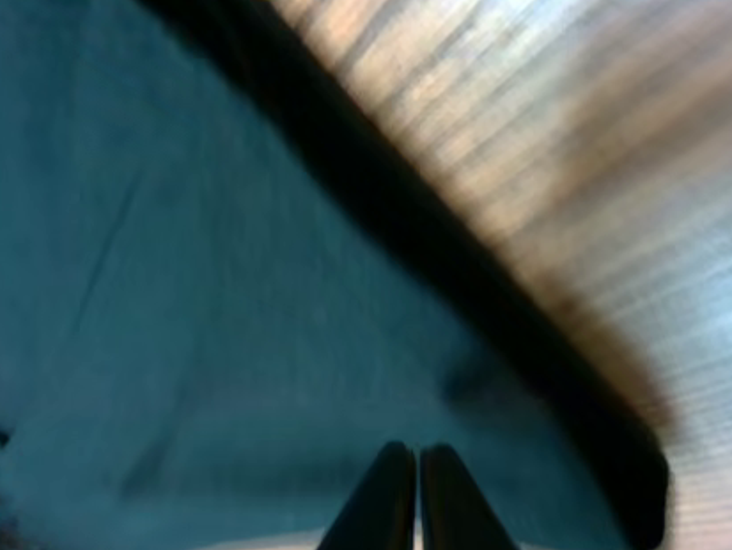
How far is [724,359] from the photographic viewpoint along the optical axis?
90 millimetres

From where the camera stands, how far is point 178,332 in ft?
0.547

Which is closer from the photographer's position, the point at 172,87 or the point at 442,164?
the point at 442,164

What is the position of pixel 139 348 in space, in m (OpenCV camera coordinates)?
(-0.069, 0.023, 0.184)

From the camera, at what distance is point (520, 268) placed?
100 millimetres

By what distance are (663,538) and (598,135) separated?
0.319 ft

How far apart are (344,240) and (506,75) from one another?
48mm

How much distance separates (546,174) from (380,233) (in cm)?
3.5

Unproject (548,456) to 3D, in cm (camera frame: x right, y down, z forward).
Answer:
(4.0, 3.9, 12.2)

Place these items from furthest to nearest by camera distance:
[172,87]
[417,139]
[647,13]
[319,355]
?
[319,355] → [172,87] → [417,139] → [647,13]

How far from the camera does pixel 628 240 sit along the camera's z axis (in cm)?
8.6

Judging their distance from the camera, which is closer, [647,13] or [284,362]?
[647,13]

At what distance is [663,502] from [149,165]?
13.5 centimetres

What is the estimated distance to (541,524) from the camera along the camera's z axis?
0.440 feet

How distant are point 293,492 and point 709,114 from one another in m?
0.158

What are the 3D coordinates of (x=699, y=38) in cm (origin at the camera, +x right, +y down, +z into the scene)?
(4.0, -2.9, 6.5)

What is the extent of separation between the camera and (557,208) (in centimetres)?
8.9

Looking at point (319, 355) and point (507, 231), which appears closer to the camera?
point (507, 231)

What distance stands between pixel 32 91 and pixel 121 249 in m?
0.043

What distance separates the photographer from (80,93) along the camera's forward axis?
0.133 meters

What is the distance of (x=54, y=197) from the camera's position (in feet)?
0.542

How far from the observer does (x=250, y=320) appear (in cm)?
14.5

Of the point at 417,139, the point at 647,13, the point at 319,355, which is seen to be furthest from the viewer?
the point at 319,355
